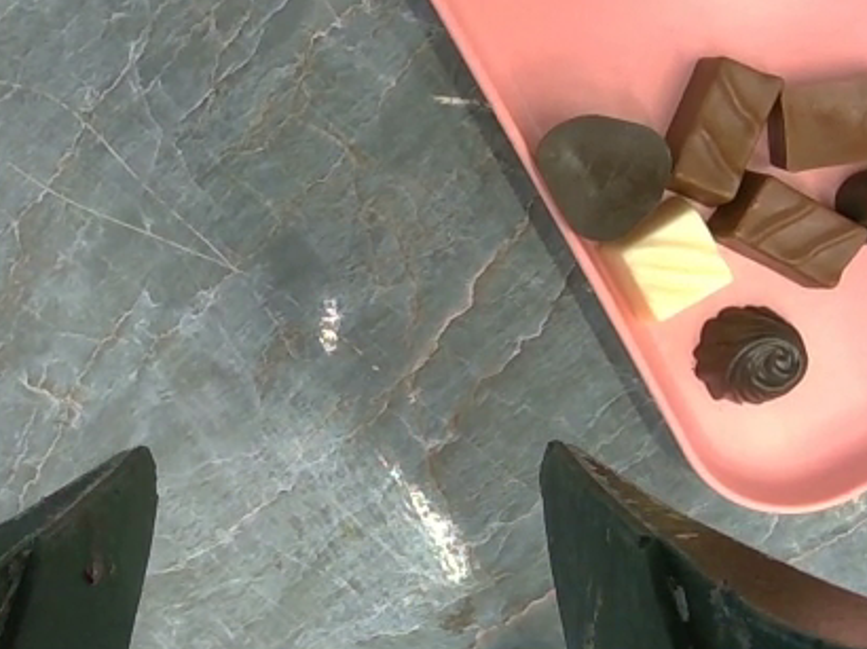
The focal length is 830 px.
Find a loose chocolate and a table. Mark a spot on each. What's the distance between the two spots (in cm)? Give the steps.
Loose chocolate: pixel (726, 170), depth ≈ 21.5 cm
Table: pixel (91, 170), depth ≈ 24.3 cm
Gap across the image ≈ 17.4 cm
Depth gap = 24.3 - 21.5 = 2.8 cm
Straight-line distance = √(gap across the image² + depth gap²) = √(17.4² + 2.8²) = 17.6 cm
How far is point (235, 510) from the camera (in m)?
0.264
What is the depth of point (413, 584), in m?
0.265
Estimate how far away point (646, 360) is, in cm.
23.4
